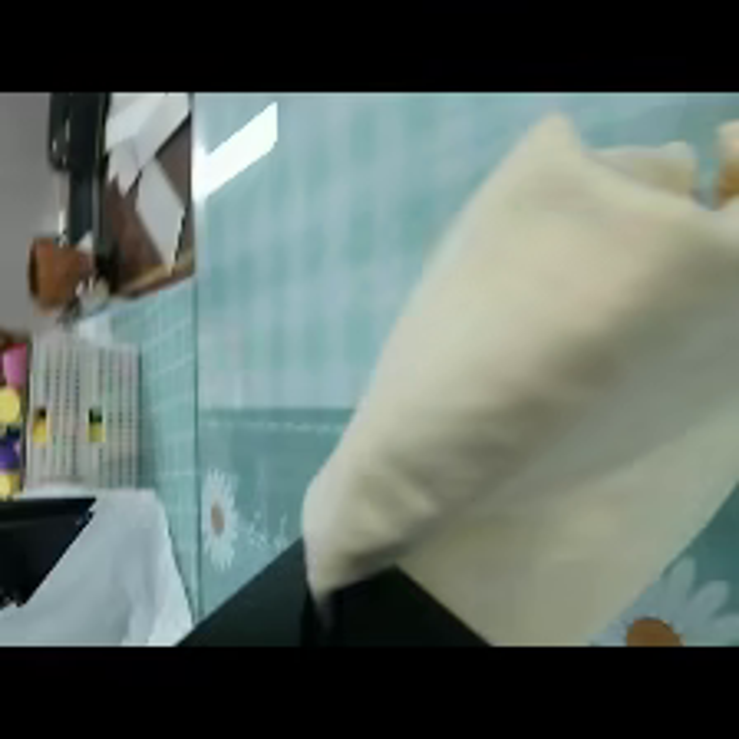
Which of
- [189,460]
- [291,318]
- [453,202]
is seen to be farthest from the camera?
[189,460]

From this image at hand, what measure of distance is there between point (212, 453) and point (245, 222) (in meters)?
0.28

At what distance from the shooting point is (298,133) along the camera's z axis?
696mm

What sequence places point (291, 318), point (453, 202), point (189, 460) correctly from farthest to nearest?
point (189, 460), point (291, 318), point (453, 202)

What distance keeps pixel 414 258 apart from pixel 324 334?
13.9 centimetres

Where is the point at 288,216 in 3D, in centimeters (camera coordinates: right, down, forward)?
(-3.0, -18.7, 72.0)

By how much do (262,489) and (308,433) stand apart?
4.69 inches

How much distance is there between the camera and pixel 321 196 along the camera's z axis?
66.5 centimetres

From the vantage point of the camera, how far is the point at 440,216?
20.94 inches

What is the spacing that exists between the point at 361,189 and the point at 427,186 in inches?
3.39

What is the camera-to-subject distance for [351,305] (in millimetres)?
635

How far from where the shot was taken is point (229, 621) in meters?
0.14

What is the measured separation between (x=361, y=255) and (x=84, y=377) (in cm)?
60.9

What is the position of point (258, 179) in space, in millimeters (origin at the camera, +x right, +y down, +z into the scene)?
(-62, -236, 770)

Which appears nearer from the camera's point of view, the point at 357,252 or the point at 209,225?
the point at 357,252

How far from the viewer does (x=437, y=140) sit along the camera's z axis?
0.53 meters

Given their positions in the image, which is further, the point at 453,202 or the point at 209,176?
the point at 209,176

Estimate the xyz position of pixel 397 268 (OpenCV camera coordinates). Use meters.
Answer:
(0.059, -0.110, 0.578)

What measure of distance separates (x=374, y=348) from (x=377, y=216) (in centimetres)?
10.4

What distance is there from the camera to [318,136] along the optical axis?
2.187 ft

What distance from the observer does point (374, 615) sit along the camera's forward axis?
148 millimetres

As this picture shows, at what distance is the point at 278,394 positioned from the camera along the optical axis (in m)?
0.76
